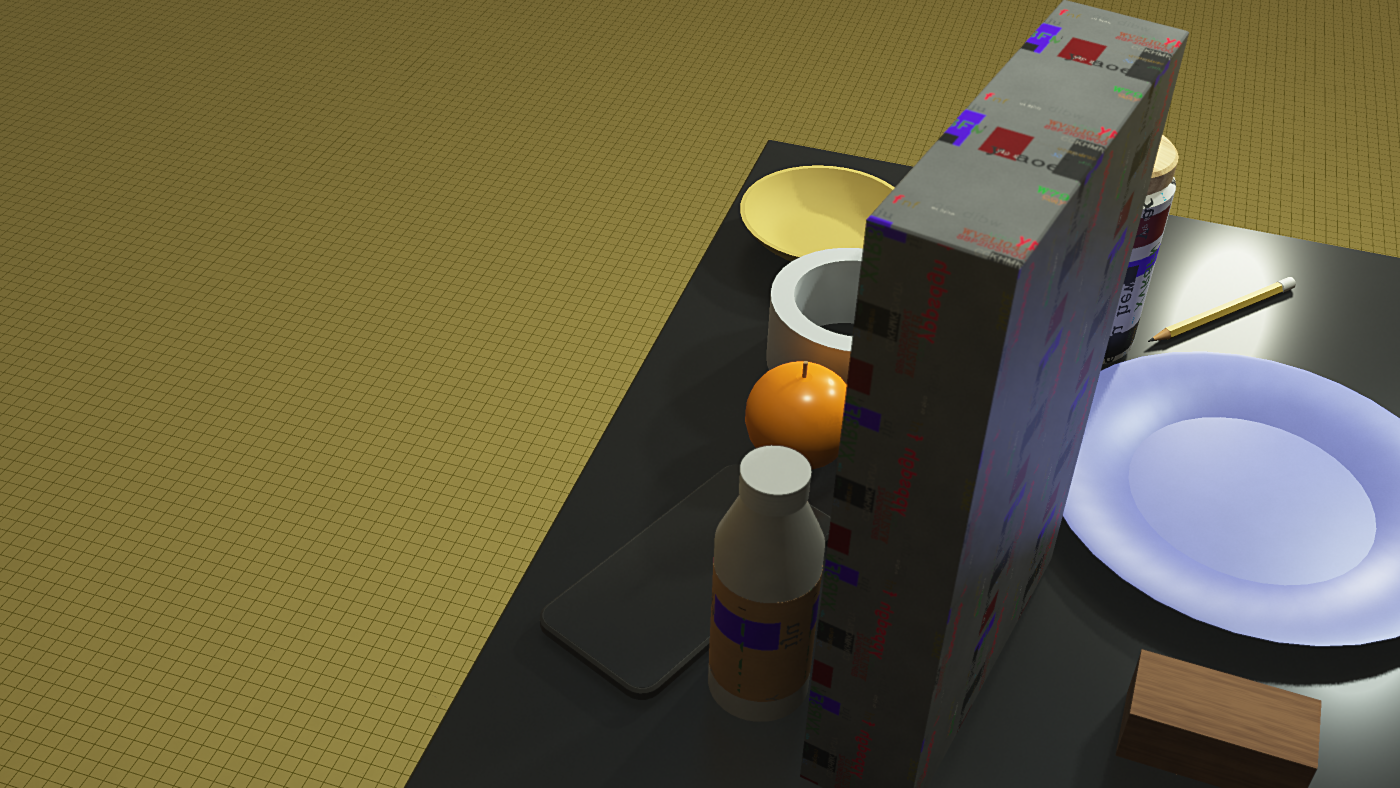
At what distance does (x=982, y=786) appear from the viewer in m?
0.67

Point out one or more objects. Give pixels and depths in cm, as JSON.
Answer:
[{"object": "pencil", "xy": [1225, 309], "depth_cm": 94.2}, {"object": "plate", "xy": [1245, 496], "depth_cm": 81.5}]

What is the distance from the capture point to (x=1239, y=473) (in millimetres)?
829

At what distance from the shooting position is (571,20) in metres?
2.94

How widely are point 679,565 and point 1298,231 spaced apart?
1978mm

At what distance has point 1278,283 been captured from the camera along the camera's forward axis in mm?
964

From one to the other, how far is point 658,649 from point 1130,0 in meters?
2.70

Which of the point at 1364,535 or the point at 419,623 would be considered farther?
the point at 419,623

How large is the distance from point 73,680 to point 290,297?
0.73 m

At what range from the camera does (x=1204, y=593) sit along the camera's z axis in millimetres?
749

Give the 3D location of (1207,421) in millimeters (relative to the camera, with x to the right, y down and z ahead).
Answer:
(296, 16, 862)

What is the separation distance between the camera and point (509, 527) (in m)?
1.86

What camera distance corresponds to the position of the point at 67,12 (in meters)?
2.91

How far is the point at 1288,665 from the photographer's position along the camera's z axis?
2.393 feet

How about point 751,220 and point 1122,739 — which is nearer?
point 1122,739

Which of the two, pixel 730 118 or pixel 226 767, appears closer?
pixel 226 767

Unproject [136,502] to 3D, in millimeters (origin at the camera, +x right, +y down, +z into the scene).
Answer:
(-717, 138, 1881)

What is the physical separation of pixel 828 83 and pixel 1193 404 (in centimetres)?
199.1
